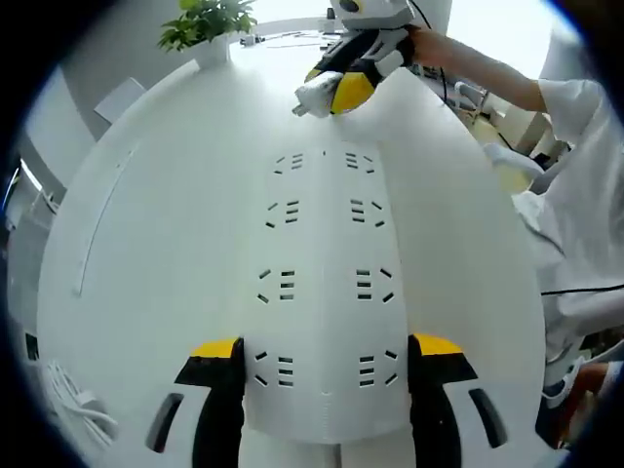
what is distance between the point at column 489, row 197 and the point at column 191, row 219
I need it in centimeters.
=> 30 cm.
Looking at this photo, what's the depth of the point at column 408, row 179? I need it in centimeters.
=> 17 cm.
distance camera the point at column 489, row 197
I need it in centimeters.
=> 16 cm.
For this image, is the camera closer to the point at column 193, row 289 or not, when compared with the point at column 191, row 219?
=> Yes.
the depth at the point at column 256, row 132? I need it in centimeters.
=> 21 cm.
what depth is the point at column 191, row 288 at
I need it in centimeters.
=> 13 cm.
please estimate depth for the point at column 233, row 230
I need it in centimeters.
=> 15 cm.
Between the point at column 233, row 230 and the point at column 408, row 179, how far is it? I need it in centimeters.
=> 16 cm.
